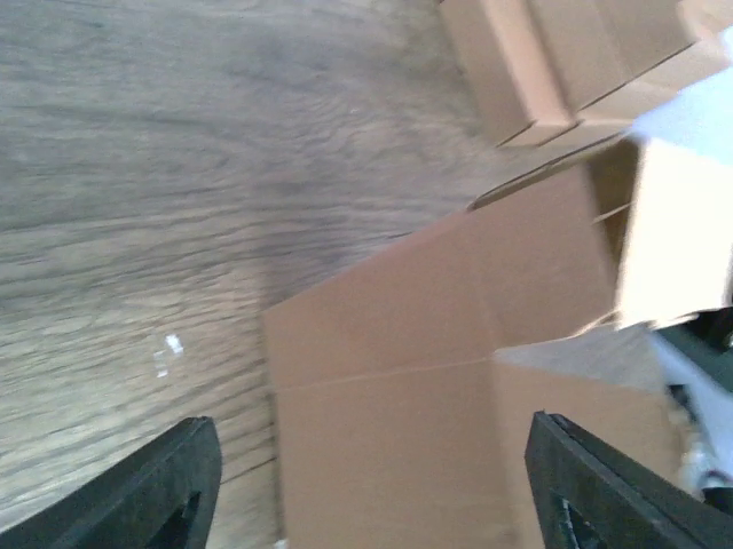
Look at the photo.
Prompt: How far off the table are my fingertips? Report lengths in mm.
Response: The fingertips are 188 millimeters off the table.

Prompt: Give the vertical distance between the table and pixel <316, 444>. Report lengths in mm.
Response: Relative to the table, the height of pixel <316, 444> is 53 millimeters.

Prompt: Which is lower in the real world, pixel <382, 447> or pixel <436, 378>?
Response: Of pixel <382, 447> and pixel <436, 378>, pixel <382, 447> is lower.

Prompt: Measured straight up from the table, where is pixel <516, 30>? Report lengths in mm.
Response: Pixel <516, 30> is 57 millimeters above the table.

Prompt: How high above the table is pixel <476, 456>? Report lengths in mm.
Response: Measured up from the table, pixel <476, 456> is at 163 millimeters.

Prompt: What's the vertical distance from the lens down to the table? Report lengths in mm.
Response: The lens's height over the table is 270 millimeters.

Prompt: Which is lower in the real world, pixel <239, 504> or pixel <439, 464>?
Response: Of pixel <239, 504> and pixel <439, 464>, pixel <239, 504> is lower.

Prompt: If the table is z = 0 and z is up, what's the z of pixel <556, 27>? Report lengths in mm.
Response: Relative to the table, the height of pixel <556, 27> is 80 millimeters.

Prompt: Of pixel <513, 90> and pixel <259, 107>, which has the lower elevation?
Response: The one that's lower is pixel <259, 107>.

